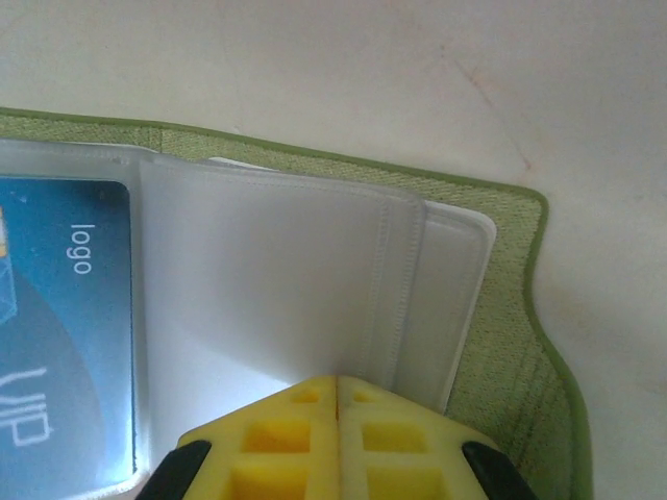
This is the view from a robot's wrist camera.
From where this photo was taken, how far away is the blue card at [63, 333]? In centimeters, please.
Approx. 10.2 centimeters.
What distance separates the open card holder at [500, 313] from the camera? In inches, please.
Approx. 2.9 inches.
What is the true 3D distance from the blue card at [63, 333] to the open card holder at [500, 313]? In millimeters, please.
Approx. 103 millimeters.
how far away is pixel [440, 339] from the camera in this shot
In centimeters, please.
Approx. 8.2 centimeters.
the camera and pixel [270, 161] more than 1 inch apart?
Yes.
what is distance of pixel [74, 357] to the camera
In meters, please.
Approx. 0.104 meters.
